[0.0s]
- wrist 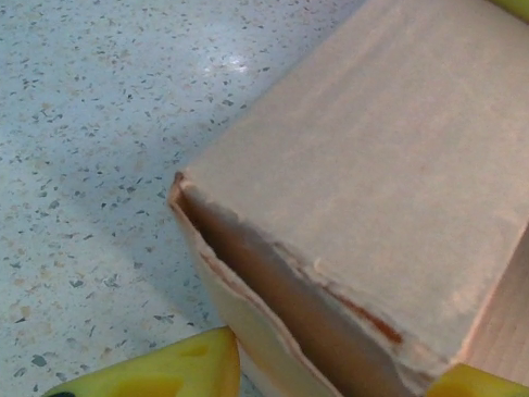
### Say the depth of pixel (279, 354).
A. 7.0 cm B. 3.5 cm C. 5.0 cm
A

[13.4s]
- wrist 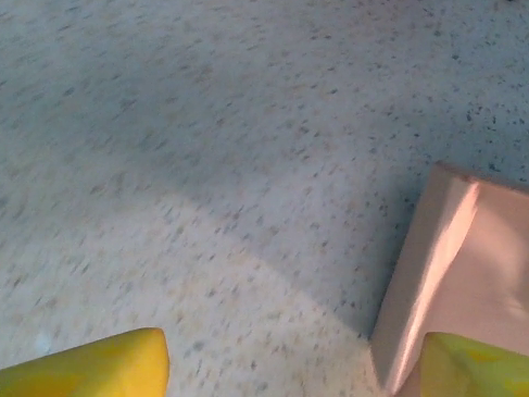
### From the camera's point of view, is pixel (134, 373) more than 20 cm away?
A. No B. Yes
A

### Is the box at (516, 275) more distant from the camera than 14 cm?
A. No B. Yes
B

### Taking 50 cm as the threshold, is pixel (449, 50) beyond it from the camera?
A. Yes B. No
B

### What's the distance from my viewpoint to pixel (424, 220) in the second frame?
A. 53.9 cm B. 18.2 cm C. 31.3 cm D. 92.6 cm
B

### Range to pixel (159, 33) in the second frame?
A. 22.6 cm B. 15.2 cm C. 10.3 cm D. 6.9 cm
A

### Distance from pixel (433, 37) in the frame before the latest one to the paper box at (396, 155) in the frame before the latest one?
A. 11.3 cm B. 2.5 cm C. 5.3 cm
B

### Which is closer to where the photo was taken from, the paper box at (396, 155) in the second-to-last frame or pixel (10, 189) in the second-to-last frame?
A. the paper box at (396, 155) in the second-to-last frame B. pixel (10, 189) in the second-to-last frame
A

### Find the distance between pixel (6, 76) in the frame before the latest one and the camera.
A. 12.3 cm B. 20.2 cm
B

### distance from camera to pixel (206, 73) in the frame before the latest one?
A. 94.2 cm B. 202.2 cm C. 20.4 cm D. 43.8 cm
C

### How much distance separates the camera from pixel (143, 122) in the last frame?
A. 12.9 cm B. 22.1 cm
B

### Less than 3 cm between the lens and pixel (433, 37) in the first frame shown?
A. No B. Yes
A

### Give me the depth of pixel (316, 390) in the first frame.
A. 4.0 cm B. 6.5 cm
B

